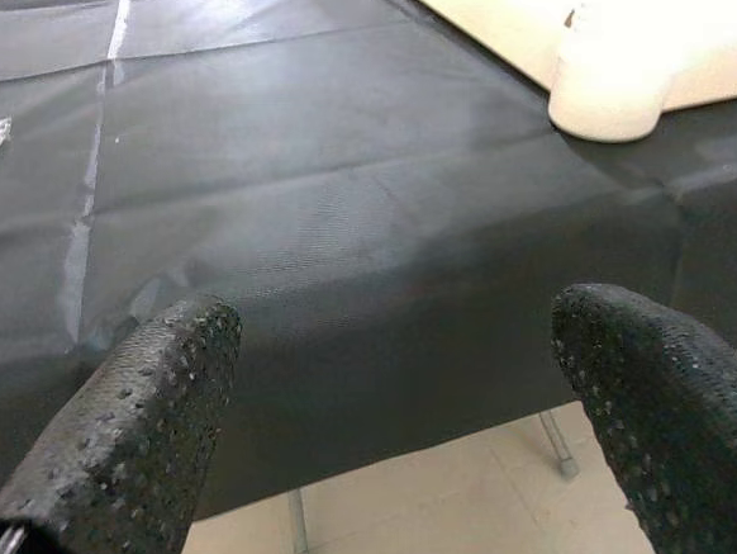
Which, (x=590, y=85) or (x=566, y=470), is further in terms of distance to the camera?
(x=566, y=470)

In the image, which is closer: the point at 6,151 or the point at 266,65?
the point at 6,151

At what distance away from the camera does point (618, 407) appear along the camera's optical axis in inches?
3.11

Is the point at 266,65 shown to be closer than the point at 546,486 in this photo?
Yes

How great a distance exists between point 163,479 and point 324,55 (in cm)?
37.1

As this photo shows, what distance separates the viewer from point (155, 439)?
0.209 feet

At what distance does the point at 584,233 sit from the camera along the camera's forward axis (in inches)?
9.47

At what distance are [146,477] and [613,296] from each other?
77 mm

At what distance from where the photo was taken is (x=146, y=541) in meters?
0.062

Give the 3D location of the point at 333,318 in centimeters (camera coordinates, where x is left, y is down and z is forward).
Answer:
(1.5, 1.8, 22.1)

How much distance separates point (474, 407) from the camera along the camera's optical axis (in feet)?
0.888

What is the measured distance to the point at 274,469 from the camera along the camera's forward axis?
0.822ft

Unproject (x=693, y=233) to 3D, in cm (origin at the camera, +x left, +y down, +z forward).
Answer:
(-16.5, -2.2, 25.7)

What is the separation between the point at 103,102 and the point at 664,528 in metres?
0.379

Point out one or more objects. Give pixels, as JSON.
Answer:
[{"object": "white tabletop", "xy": [611, 13]}]

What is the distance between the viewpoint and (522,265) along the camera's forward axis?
23.7 centimetres

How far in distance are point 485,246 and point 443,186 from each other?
42 millimetres

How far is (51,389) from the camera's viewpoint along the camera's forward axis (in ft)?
0.635
